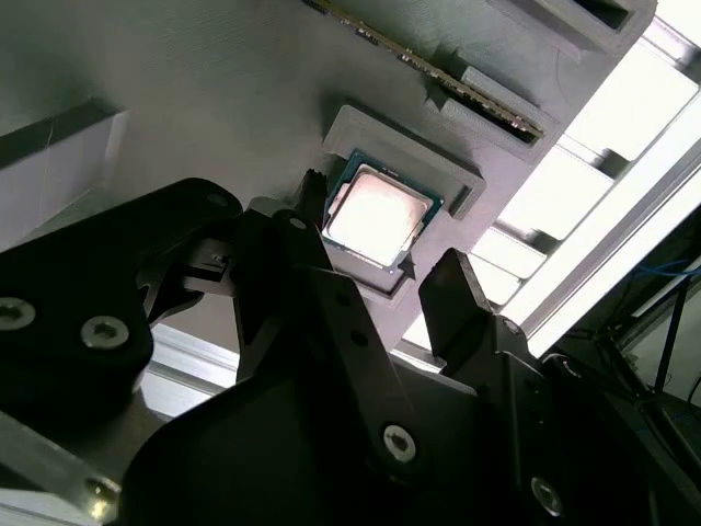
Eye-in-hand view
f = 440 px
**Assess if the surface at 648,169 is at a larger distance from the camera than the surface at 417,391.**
Yes.

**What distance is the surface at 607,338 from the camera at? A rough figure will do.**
About 44 in.

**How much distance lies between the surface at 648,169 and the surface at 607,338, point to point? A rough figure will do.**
About 45 in.

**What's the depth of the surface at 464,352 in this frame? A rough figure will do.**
About 5 in.

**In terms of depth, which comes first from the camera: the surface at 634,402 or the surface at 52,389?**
The surface at 52,389.

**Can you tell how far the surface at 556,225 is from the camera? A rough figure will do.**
About 7 in.

